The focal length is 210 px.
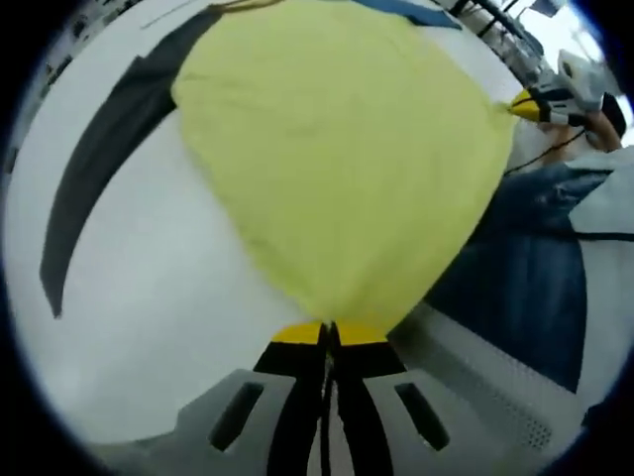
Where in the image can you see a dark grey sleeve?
(99, 169)

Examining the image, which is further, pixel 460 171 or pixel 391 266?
pixel 460 171

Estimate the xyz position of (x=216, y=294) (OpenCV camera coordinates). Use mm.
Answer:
(-72, 41, 117)

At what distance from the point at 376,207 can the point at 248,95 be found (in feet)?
0.41

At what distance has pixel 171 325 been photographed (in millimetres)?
107

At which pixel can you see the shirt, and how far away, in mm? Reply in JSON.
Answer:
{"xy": [342, 159], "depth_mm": 130}

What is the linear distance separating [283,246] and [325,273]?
0.03m

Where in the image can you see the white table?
(149, 297)

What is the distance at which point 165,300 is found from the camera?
10.9cm

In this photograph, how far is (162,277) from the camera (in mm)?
110

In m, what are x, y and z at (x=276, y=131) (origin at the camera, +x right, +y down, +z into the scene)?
(-0.035, -0.067, 0.129)

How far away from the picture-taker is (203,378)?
10.6 centimetres

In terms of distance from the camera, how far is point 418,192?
136 mm

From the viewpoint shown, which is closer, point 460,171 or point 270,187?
point 270,187

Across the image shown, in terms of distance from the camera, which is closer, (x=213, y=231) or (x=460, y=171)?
(x=213, y=231)

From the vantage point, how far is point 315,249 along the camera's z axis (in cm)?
12.1

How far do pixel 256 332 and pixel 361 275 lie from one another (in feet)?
0.25

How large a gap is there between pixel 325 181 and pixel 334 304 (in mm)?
74

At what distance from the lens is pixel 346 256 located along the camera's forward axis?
12.2 cm

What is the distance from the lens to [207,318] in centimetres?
11.4
